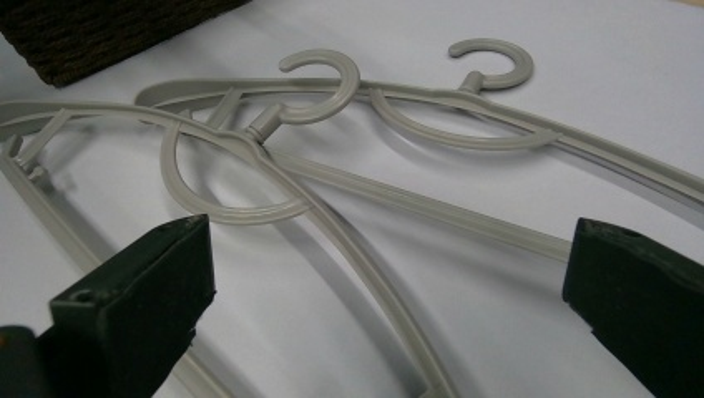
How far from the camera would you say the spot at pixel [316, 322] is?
169 mm
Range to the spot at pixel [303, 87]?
266 mm
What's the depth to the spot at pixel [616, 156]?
204 mm
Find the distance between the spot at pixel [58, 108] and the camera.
285 mm
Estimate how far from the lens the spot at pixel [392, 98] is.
257 mm
